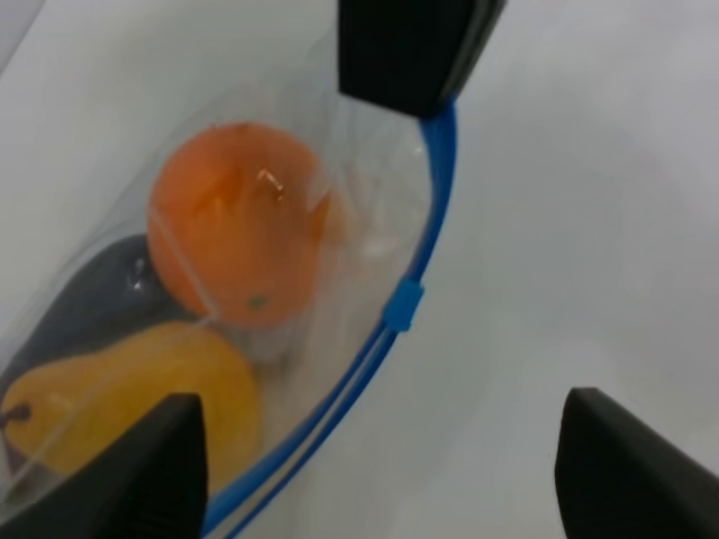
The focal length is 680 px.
From where the picture was taken, the small blue slider at (402, 303) is about 242mm away.
A straight line from the small blue slider at (402, 303) to the spot at (680, 99) would be 115mm long.
For the spot at (329, 47) versus the spot at (287, 356), closer to the camera is the spot at (287, 356).
Measured in 3D, the distance from the spot at (410, 203) to the spot at (329, 47) is 98mm.
